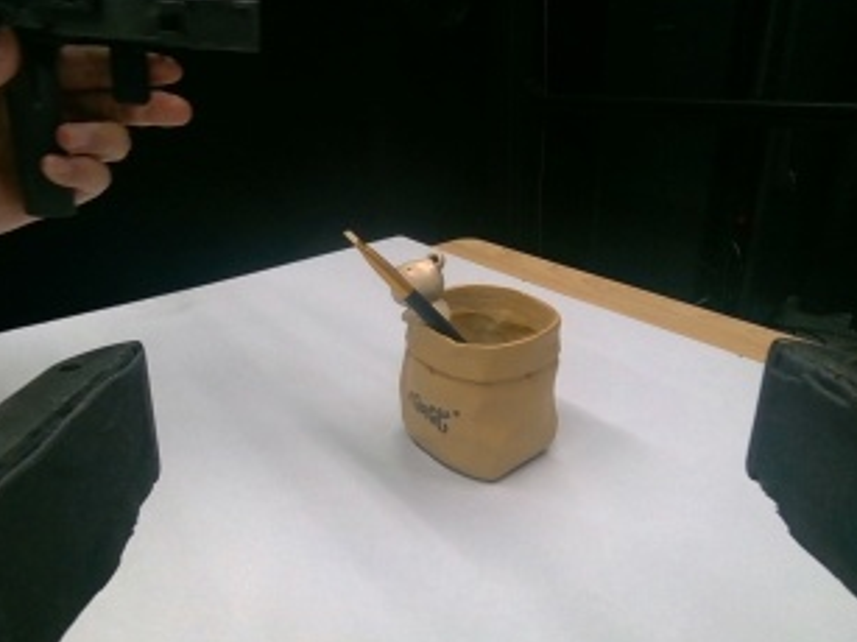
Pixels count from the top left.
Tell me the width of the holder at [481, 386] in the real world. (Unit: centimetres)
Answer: 7.8
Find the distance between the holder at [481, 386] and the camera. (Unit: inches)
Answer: 11.1
